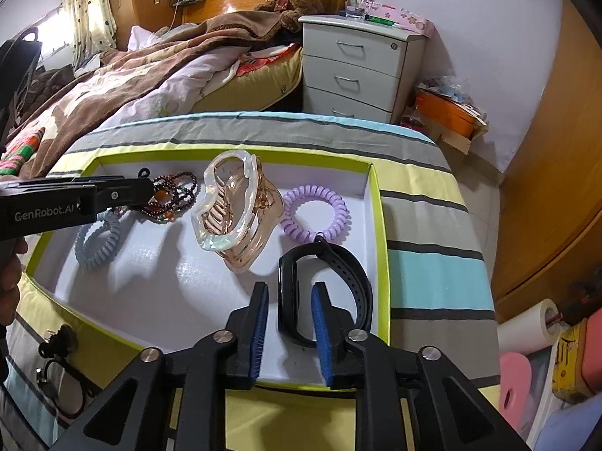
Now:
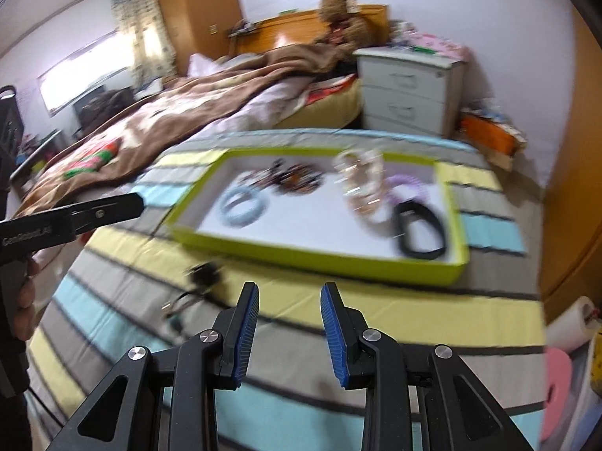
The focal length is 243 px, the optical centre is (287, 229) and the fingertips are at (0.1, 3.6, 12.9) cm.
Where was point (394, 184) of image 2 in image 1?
[298, 202]
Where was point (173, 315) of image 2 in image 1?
[48, 383]
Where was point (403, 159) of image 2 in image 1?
[322, 162]
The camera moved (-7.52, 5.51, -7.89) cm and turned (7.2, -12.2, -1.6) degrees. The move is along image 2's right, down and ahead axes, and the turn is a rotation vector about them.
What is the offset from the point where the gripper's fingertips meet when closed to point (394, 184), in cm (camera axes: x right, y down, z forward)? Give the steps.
In image 1: (298, 202)
Lens distortion: too large to triangulate
Depth ≈ 25.8 cm
Right of the camera ≈ 12.3 cm
Down from the camera ≈ -5.2 cm
Offset = (right, down, depth) - fingertips = (12.3, -5.2, 25.8) - (0.1, 3.6, 12.9) = (12.2, -8.8, 12.9) cm
Would closing now pinch that exact spot? no
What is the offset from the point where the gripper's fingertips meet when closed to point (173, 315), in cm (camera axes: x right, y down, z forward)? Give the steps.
In image 1: (48, 383)
Lens distortion: too large to triangulate
Depth ≈ 19.0 cm
Right of the camera ≈ -10.2 cm
Down from the camera ≈ 7.7 cm
Offset = (right, down, depth) - fingertips = (-10.2, 7.7, 19.0) - (0.1, 3.6, 12.9) = (-10.3, 4.1, 6.1) cm
Would closing now pinch that exact spot? no
